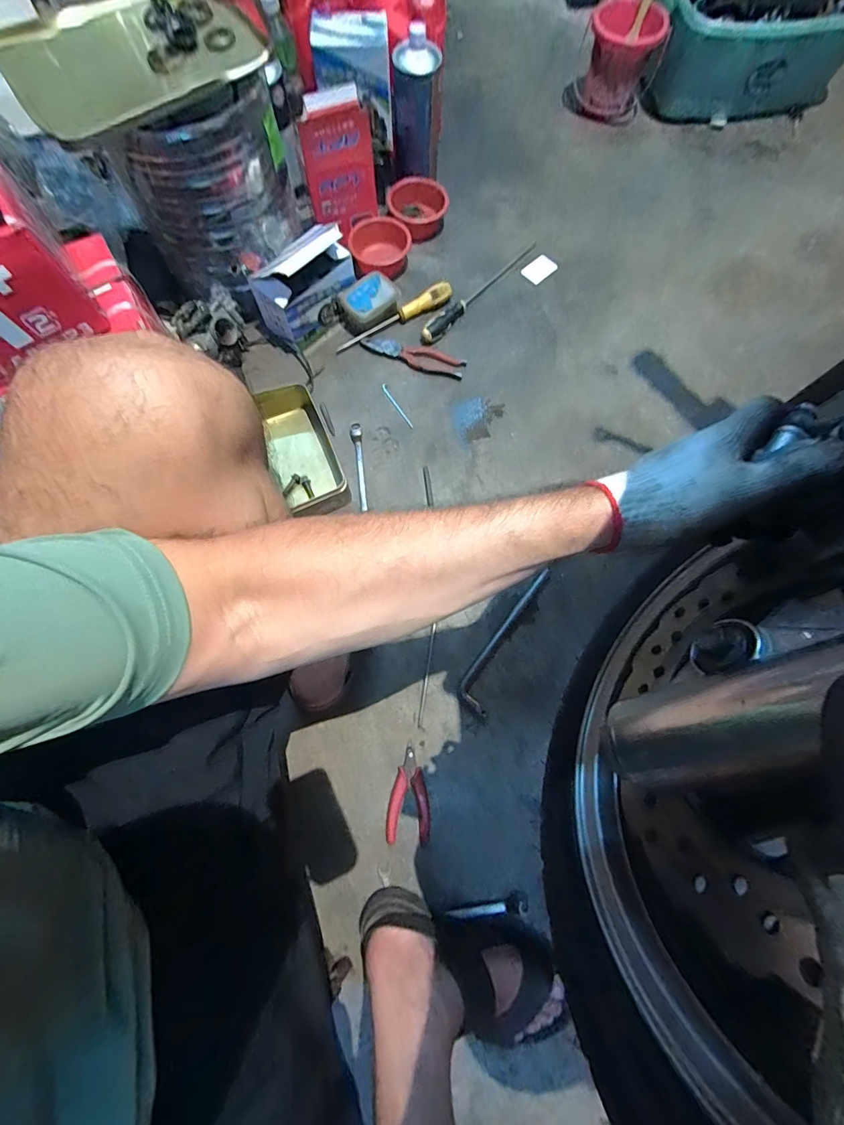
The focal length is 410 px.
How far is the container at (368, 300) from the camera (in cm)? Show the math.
Opposite edges: (342, 320), (394, 286)
Real size parallel to the image plane ≈ 11.6 cm
Apparent size = √((394 - 342)² + (320 - 286)²) = 62 px
Distance = focal length · real size / apparent size = 410 · 11.6 / 62 = 76.7 cm
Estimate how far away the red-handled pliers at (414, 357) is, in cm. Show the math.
Opposite edges: (361, 345), (465, 368)
Real size parallel to the image plane ≈ 19.7 cm
Apparent size = √((465 - 361)² + (368 - 345)²) = 107 px
Distance = focal length · real size / apparent size = 410 · 19.7 / 107 = 75.5 cm
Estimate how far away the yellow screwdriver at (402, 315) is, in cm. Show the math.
Opposite edges: (340, 353), (448, 282)
Real size parallel to the image plane ≈ 24.4 cm
Apparent size = √((448 - 340)² + (353 - 282)²) = 129 px
Distance = focal length · real size / apparent size = 410 · 24.4 / 129 = 77.6 cm
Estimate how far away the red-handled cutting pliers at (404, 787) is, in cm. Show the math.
Opposite edges: (410, 745), (389, 845)
Real size parallel to the image plane ≈ 14.0 cm
Apparent size = √((410 - 389)² + (845 - 745)²) = 102 px
Distance = focal length · real size / apparent size = 410 · 14.0 / 102 = 56.3 cm
